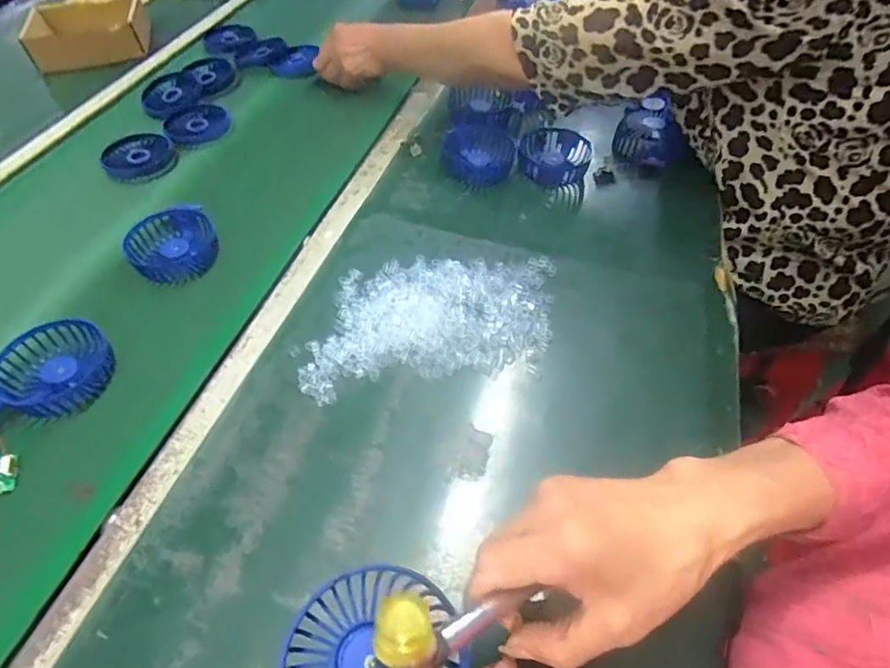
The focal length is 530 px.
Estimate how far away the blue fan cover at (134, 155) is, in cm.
68.2
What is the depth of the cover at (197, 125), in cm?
71.8
